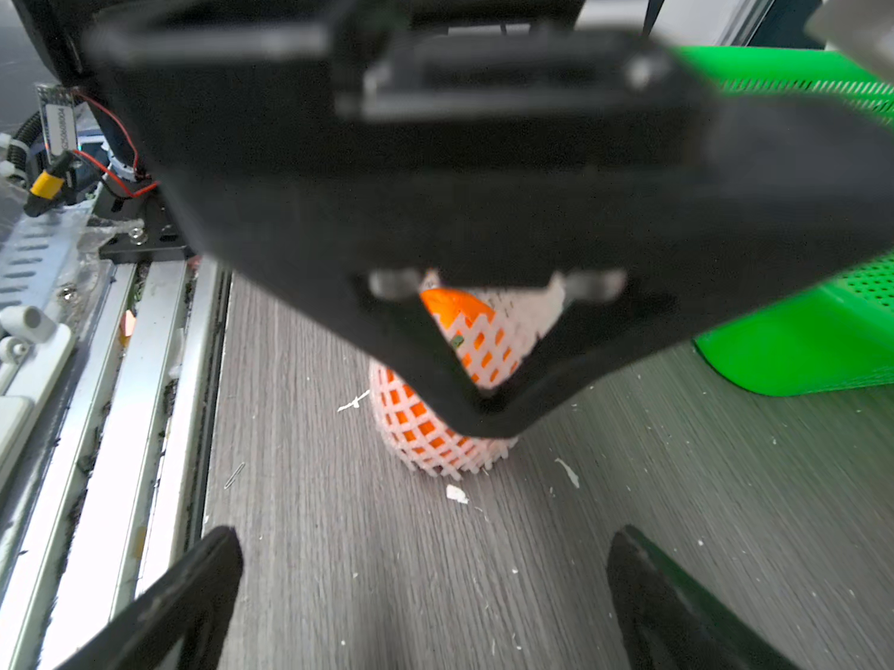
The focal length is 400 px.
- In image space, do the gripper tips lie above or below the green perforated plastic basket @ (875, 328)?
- below
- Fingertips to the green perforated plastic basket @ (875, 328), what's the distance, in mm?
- 187mm
